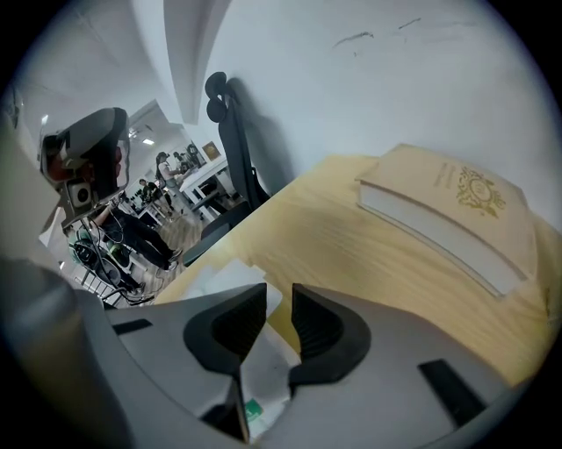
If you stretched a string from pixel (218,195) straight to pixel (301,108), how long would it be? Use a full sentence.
A string stretched from pixel (218,195) to pixel (301,108) would measure 855 mm.
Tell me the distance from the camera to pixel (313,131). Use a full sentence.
Pixel (313,131) has a depth from the camera of 346 mm.
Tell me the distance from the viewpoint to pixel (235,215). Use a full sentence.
The scene depth at pixel (235,215) is 924 mm.
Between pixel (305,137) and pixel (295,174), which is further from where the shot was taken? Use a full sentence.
Looking at pixel (295,174) and pixel (305,137), the one further back is pixel (295,174).
